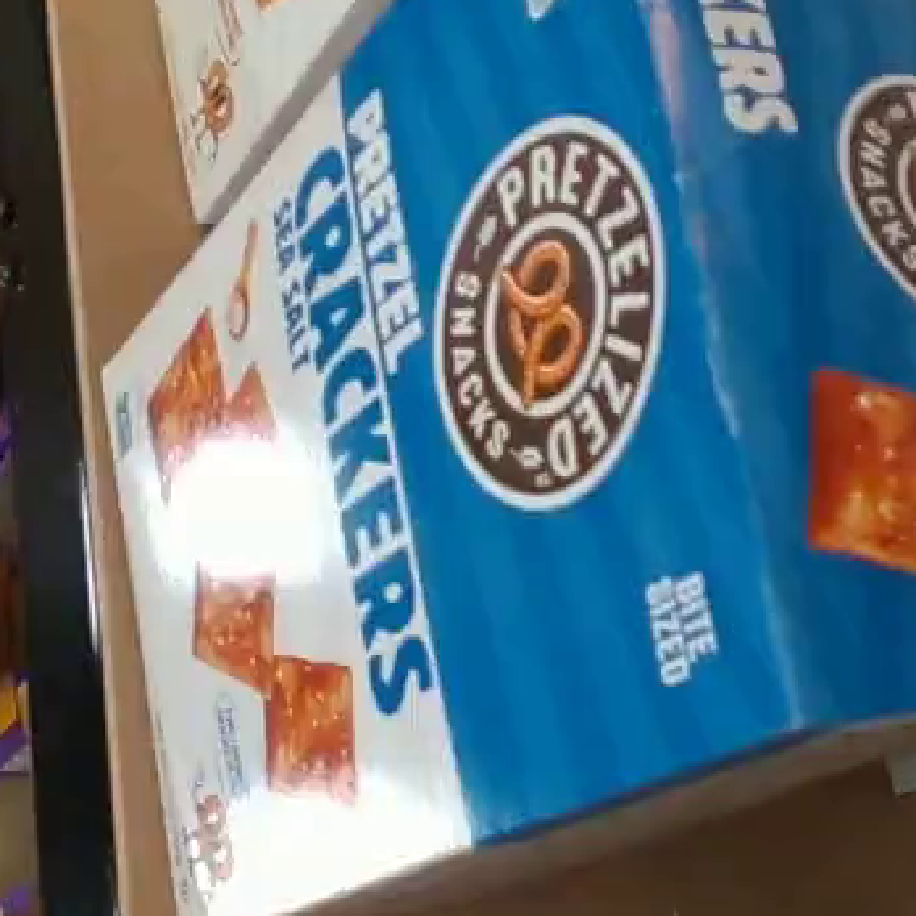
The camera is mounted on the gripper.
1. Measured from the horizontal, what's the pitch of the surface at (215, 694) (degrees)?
89
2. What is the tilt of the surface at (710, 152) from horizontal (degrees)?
36
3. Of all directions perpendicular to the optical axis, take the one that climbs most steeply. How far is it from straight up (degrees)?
53
